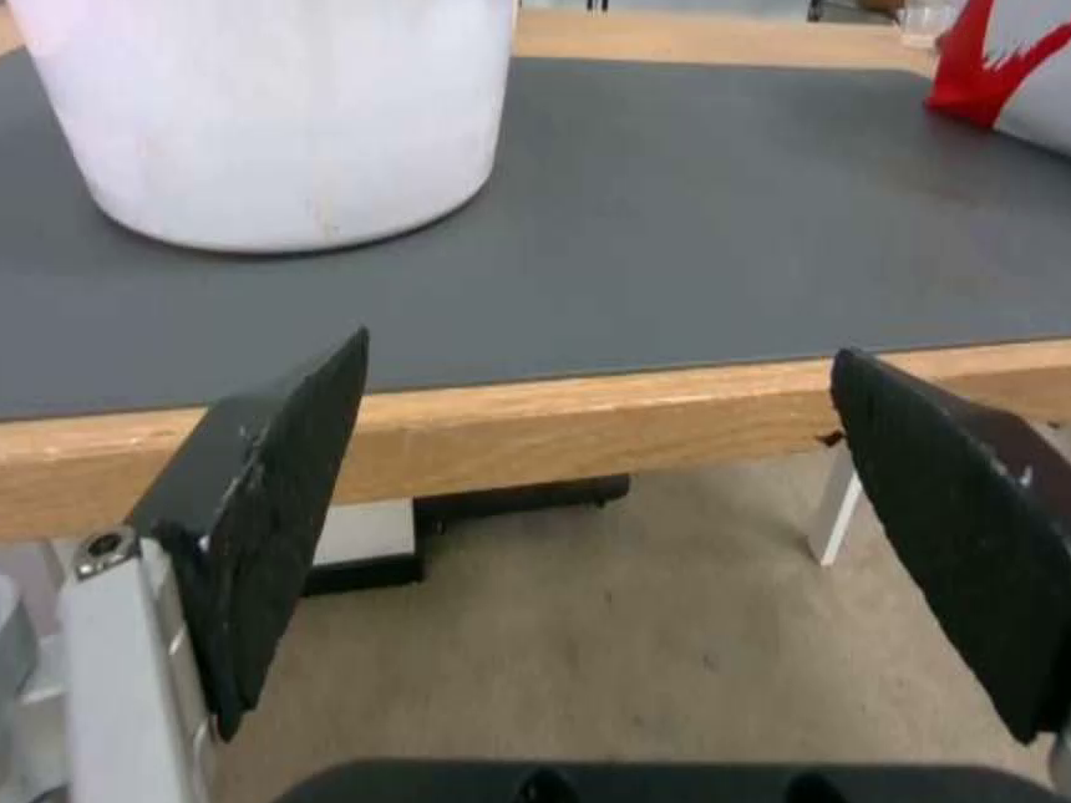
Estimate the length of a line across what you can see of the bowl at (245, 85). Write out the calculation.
Actual size ≈ 19.2 cm
Endpoints: (42, 85), (506, 85)
Size in pixels = 506 − 42 = 464 px
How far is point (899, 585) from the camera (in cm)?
122.6
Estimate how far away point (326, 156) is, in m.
0.243
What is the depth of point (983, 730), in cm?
102.7
